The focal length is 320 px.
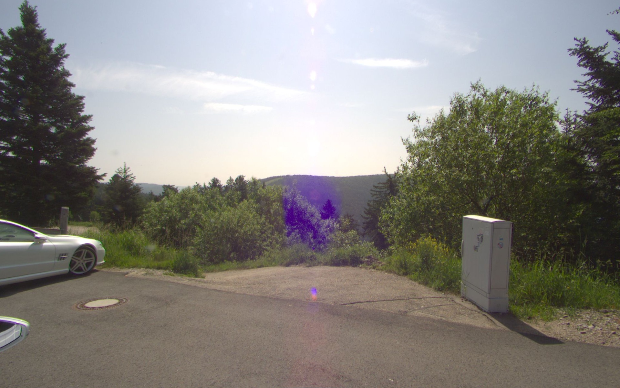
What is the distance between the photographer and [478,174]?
8.79 metres

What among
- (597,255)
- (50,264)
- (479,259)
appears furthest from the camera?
(597,255)

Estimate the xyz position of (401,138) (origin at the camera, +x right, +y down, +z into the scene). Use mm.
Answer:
(3919, -2544, 13619)

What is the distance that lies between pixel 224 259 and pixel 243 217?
3237mm

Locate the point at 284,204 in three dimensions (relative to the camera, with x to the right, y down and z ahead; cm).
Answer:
(-155, 28, 1887)

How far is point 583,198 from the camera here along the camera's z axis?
8.93 metres

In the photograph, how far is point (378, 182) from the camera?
6119 cm

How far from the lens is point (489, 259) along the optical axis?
465 cm

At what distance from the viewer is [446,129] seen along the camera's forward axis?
27.4ft

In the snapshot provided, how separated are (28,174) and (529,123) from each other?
2112 centimetres

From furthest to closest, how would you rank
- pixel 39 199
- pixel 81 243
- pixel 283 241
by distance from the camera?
pixel 39 199
pixel 283 241
pixel 81 243

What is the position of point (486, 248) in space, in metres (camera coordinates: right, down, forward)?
(2.61, 0.69, 4.71)

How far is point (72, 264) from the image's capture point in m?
6.93

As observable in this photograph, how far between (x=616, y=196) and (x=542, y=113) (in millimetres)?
3032

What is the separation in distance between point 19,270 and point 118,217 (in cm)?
2461

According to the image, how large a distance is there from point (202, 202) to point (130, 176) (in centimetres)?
886

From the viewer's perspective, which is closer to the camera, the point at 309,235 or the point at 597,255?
the point at 597,255

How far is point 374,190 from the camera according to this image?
6119cm

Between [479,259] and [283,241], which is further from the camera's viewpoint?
[283,241]

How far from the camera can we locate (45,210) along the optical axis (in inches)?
637

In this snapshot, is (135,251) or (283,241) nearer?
(135,251)

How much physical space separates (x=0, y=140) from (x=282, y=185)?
14.8 meters

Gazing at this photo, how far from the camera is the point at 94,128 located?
732 inches
